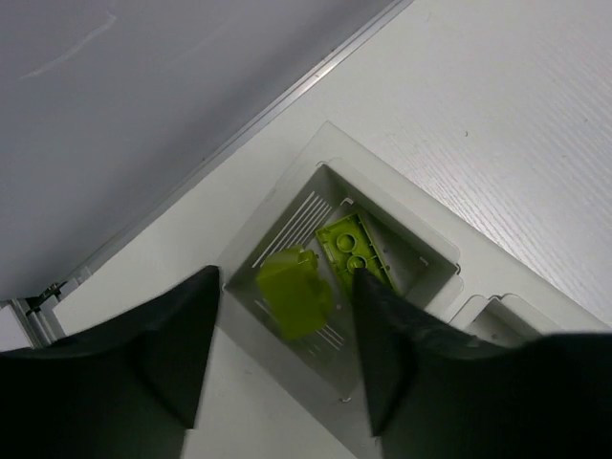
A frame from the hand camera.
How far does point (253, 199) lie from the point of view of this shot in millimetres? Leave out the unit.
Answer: 315
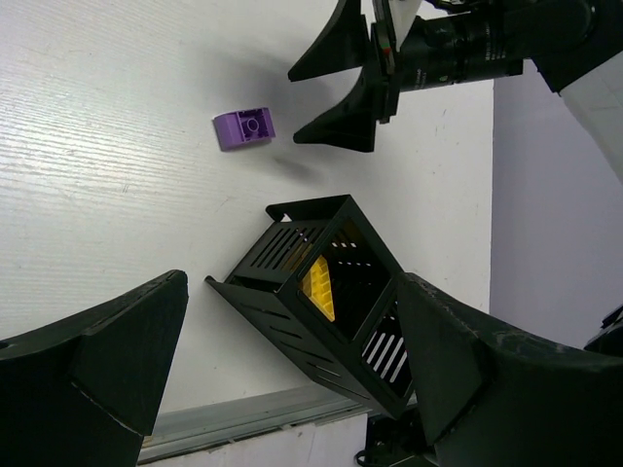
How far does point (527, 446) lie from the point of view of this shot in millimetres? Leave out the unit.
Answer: 66
